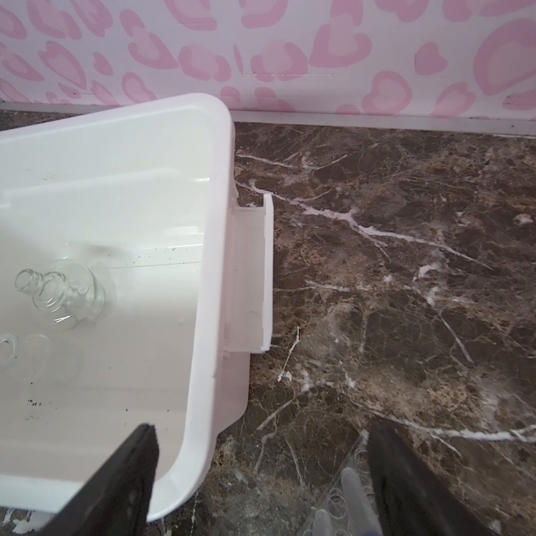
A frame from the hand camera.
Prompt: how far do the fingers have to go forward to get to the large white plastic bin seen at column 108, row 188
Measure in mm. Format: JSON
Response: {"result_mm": 230}

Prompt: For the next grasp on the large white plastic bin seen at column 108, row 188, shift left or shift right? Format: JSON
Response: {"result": "left"}

